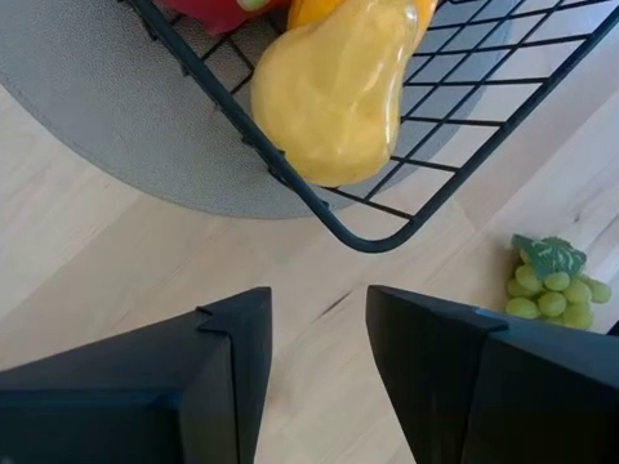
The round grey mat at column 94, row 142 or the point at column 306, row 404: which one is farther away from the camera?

the point at column 306, row 404

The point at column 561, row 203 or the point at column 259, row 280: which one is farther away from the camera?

the point at column 561, row 203

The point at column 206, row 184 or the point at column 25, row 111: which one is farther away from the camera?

the point at column 206, row 184

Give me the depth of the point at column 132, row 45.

roughly 8.4 in

